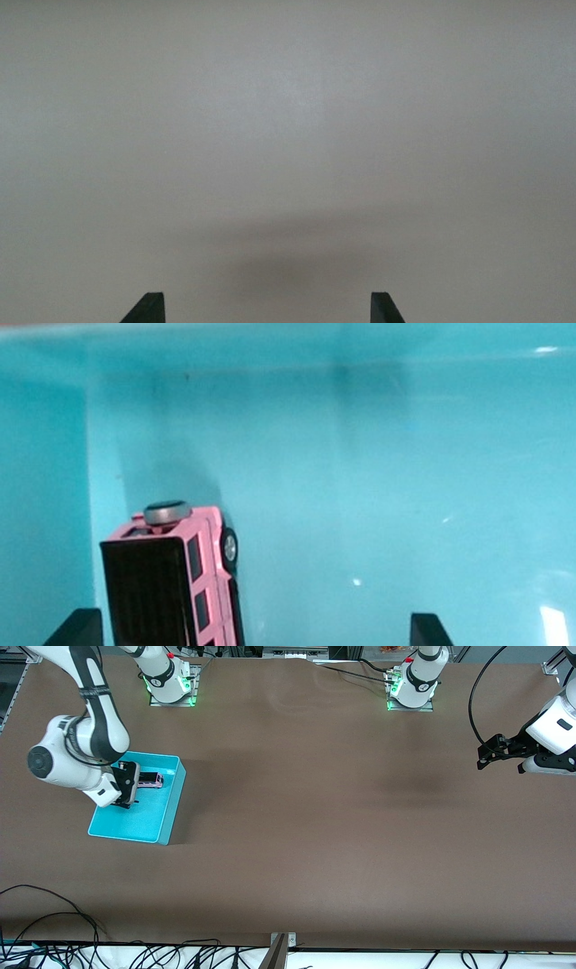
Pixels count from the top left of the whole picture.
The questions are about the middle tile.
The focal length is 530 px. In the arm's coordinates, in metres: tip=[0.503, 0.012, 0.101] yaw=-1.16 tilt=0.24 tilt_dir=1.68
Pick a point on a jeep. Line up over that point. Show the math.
Jeep: pixel (179, 629)
Spot straight below the gripper: (314, 548)
Error right in the picture ≈ -0.045 m
Error up in the picture ≈ -0.020 m
Picture right, in the arm's axes = (cos(yaw), sin(yaw)) = (cos(-1.16), sin(-1.16)) = (0.399, -0.917)
Picture up, in the arm's axes = (-sin(yaw), cos(yaw)) = (0.917, 0.399)
Move = error right × picture right + error up × picture up = -0.045 × (0.399, -0.917) + (-0.020) × (0.917, 0.399) = (-0.036, 0.033) m
Goal = tip + move = (0.503, 0.012) + (-0.036, 0.033) = (0.467, 0.045) m
Distance to move = √((-0.036)² + 0.033²) = 0.049 m
Lined up to begin with (within 0.02 m)? 0.049 ≥ 0.02, so no
